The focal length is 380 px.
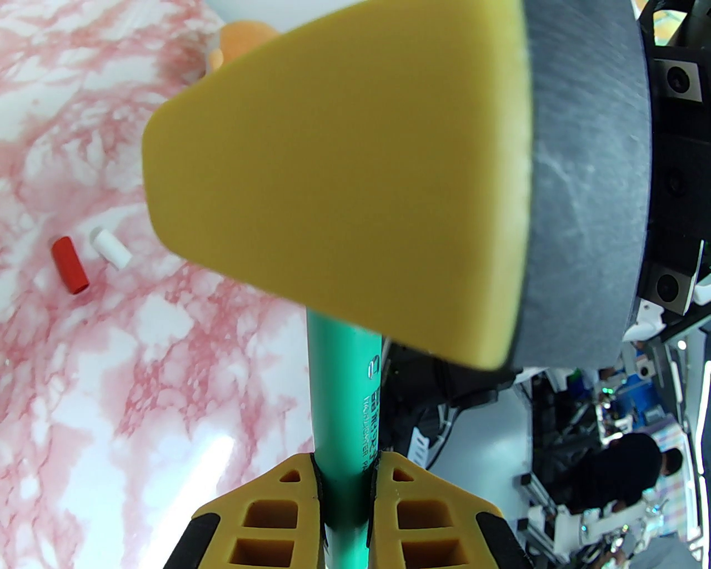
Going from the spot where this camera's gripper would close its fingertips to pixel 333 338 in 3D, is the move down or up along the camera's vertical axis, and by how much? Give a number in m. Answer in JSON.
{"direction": "up", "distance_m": 0.037}

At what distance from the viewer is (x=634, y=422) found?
94.66 inches

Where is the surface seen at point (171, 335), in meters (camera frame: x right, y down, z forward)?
(-0.128, 0.037, 0.253)

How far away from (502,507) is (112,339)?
67.3cm

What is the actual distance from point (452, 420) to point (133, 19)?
707mm

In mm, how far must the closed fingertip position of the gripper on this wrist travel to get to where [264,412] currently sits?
216

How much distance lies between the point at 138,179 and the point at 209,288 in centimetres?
11.4

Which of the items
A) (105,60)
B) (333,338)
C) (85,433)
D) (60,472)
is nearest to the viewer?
(333,338)

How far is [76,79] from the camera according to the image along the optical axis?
23.7 cm

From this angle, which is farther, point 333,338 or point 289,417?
point 289,417

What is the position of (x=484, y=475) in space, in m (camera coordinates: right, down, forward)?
(0.234, 0.318, 0.537)

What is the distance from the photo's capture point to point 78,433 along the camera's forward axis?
170 millimetres

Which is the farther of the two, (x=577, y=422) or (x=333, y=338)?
(x=577, y=422)

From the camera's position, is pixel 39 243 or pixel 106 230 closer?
pixel 39 243

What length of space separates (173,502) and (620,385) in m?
3.811

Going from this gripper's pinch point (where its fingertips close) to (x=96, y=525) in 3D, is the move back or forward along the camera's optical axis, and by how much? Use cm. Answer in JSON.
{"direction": "forward", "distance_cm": 5.7}

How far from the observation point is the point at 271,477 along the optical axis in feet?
0.251

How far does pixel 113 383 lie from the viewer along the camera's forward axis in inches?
8.04

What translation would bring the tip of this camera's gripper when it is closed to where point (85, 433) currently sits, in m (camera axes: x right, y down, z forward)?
(-0.156, 0.045, 0.082)

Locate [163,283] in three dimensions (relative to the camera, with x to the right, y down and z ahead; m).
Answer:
(-0.139, -0.002, 0.263)

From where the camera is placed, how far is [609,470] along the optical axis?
1.710m

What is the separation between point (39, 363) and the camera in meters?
0.166

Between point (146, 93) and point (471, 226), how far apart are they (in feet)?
1.318

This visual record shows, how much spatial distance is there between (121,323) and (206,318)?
0.075m

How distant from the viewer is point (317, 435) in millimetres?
75

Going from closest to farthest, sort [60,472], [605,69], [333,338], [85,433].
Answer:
[605,69], [333,338], [60,472], [85,433]

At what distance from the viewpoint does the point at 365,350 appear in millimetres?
68
